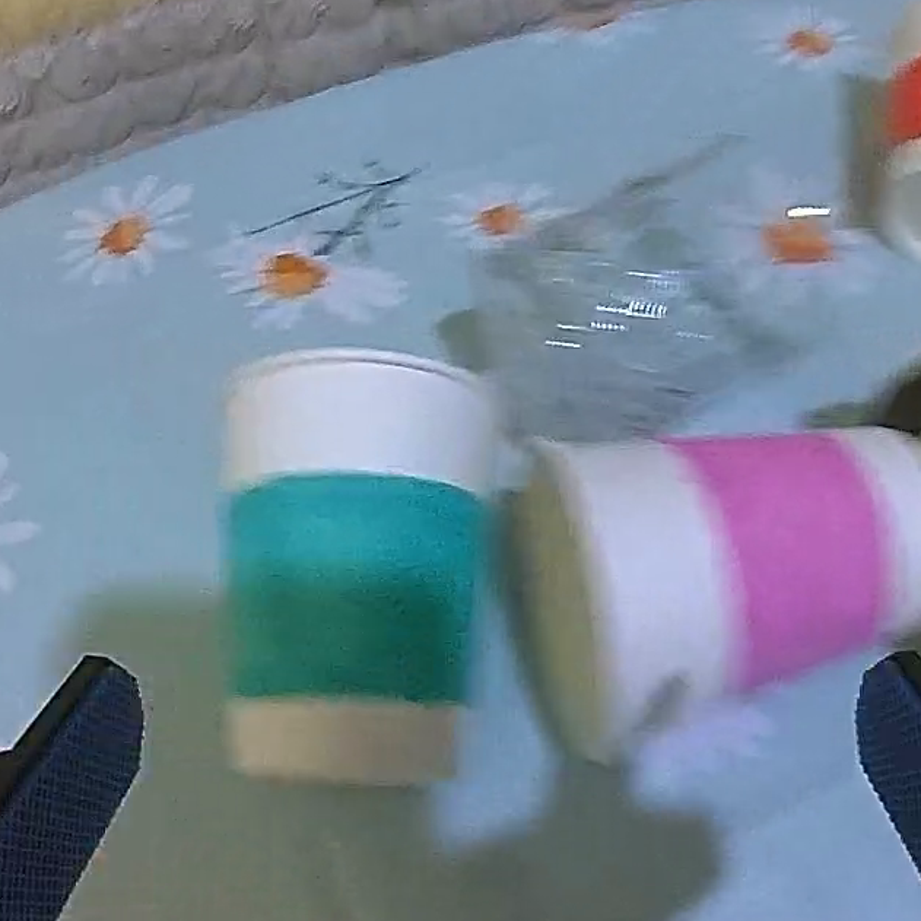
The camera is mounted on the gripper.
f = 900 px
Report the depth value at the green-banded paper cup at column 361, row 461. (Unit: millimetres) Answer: 189 mm
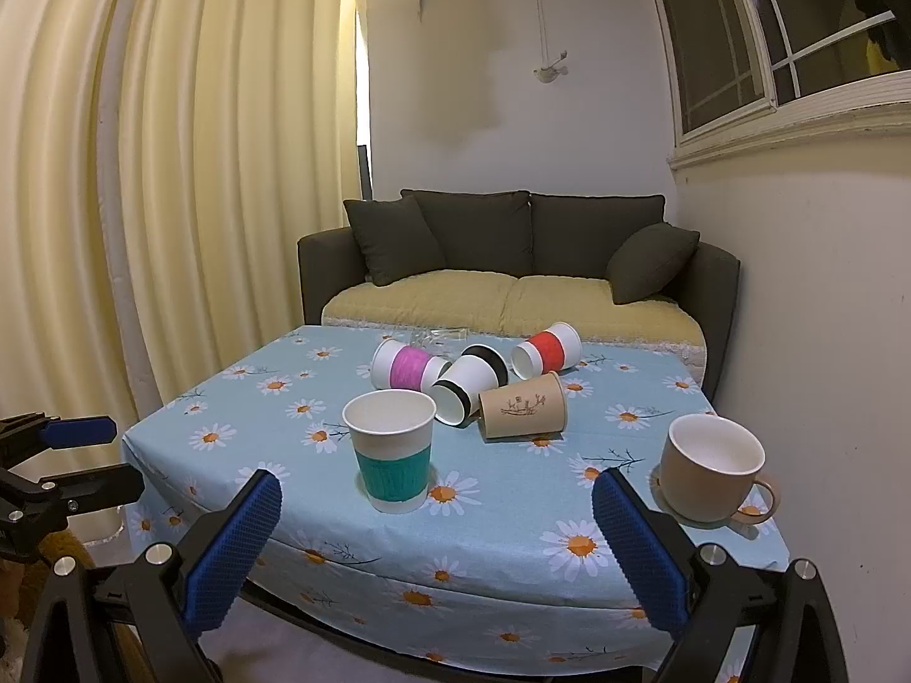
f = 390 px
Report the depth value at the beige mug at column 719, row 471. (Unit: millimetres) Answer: 232 mm
